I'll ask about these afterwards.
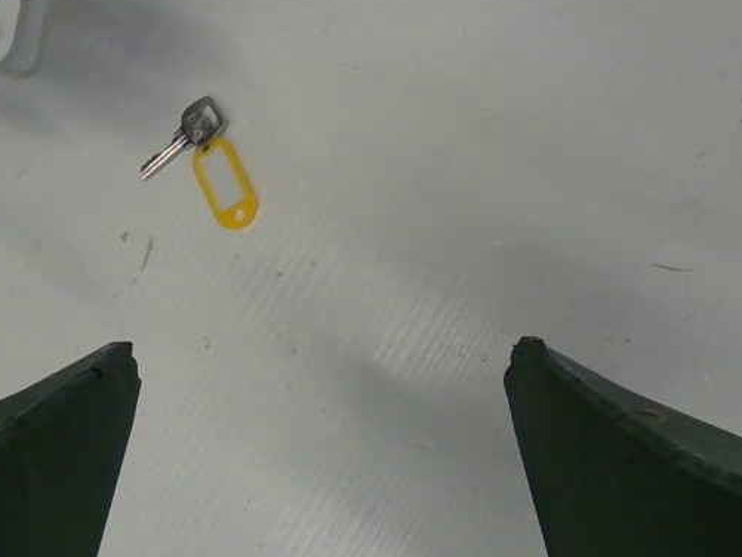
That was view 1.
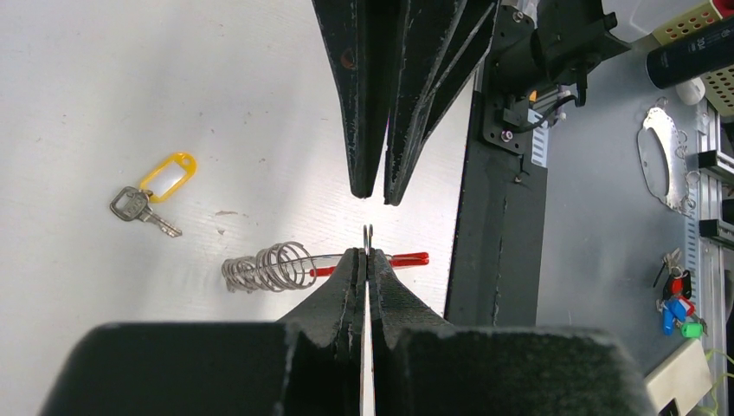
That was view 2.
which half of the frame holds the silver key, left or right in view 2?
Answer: Left
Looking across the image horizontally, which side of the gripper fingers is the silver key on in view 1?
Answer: Left
